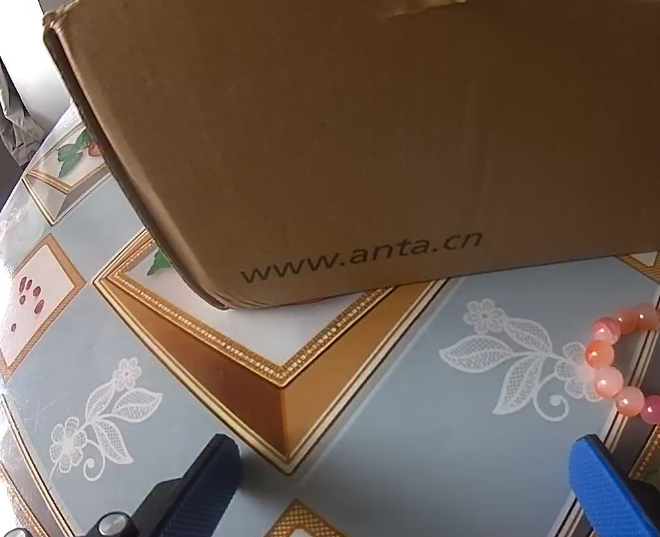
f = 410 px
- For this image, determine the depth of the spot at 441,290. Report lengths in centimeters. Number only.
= 13.4
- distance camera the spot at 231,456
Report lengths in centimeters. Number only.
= 10.5
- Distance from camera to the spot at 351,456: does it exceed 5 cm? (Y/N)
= Y
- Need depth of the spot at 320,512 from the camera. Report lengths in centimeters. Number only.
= 9.7
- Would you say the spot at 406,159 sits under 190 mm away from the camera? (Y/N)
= Y
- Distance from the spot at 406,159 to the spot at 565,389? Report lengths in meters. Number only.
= 0.084
